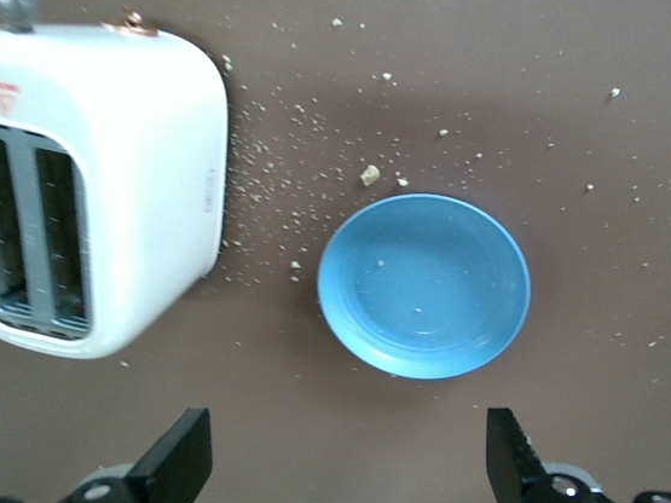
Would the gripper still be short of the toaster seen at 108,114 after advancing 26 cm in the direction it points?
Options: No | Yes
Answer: No
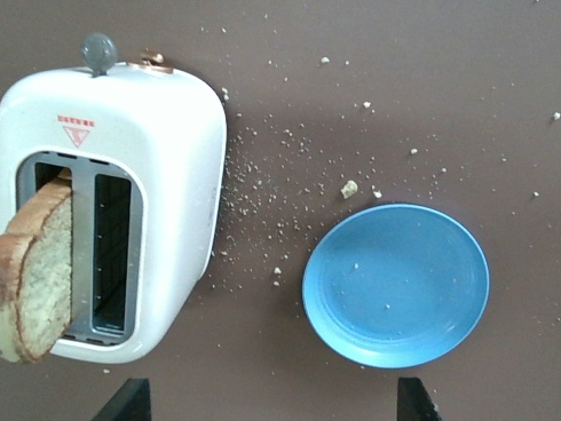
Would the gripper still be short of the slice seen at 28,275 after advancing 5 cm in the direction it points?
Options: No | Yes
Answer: Yes
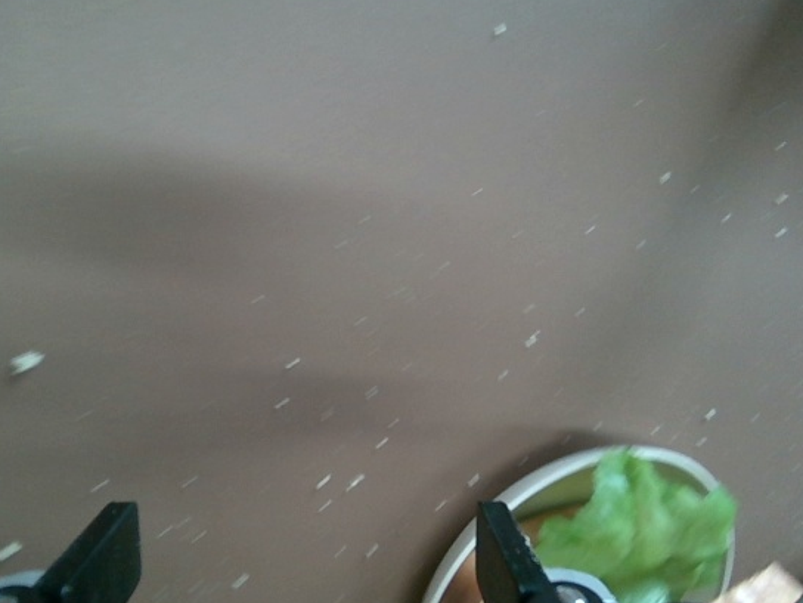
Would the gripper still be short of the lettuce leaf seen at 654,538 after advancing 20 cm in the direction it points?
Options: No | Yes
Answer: No
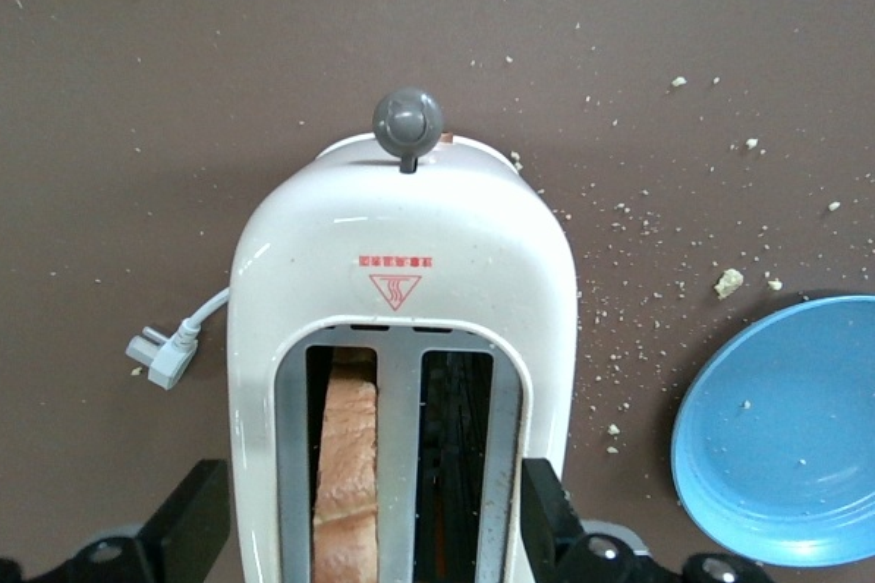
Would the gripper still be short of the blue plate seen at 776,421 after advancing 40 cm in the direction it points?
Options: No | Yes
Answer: No
